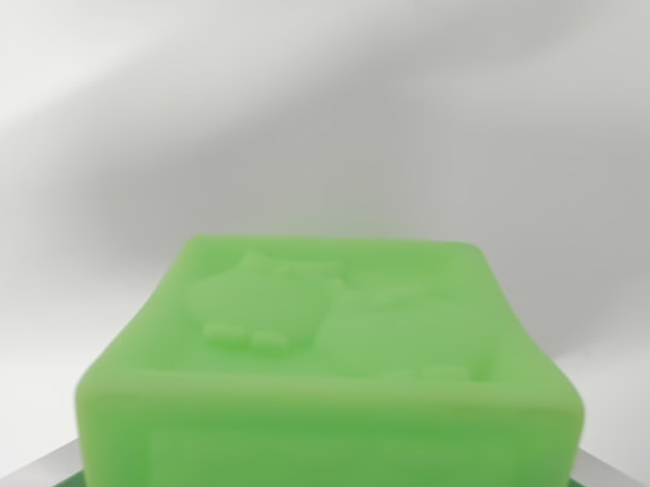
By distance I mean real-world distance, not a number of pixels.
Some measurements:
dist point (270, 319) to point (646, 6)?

9.8 cm.

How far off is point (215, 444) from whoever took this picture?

7.3 cm.

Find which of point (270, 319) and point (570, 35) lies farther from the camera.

Point (570, 35).

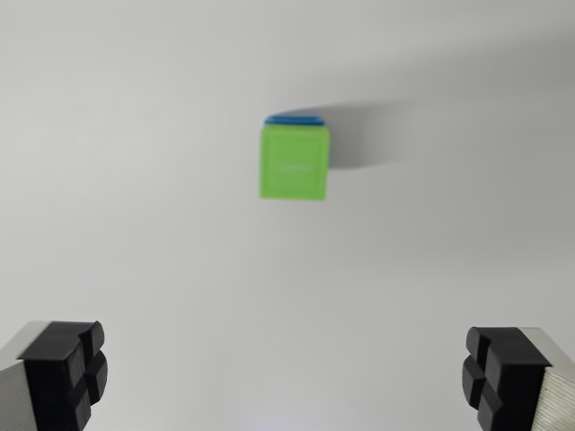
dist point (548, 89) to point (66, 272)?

52.1 cm.

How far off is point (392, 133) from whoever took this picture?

44.7 cm.

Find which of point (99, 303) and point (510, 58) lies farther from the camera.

Point (99, 303).

